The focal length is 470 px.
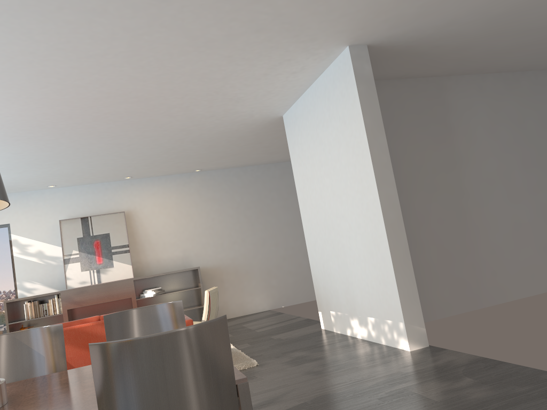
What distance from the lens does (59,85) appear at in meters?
4.68

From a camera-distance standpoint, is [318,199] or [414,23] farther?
[318,199]

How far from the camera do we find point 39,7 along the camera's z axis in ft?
11.0

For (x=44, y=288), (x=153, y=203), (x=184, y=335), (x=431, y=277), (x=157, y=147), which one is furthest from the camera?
(x=153, y=203)

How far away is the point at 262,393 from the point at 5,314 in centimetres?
602

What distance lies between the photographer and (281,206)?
34.5ft

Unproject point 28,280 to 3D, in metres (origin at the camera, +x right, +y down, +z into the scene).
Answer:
(-4.58, 1.48, 8.86)

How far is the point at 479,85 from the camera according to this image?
668cm

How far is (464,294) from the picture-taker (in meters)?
6.08

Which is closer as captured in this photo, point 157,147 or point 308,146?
point 308,146

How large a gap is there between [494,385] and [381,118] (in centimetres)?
271

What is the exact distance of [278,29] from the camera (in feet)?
14.1

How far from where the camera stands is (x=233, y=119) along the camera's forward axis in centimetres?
682

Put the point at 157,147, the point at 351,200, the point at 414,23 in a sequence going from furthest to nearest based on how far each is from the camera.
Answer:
1. the point at 157,147
2. the point at 351,200
3. the point at 414,23

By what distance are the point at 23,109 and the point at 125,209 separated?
462 centimetres

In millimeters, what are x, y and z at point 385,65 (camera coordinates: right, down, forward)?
(1355, -1633, 5708)

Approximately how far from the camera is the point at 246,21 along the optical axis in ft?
13.3

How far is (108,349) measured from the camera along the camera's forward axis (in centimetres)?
153

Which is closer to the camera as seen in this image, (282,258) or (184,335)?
(184,335)

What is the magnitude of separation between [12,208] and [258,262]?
16.1 feet

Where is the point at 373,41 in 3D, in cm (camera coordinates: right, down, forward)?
(105, -166, 496)

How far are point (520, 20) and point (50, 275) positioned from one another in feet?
28.2

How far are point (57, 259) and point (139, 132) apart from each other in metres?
3.92
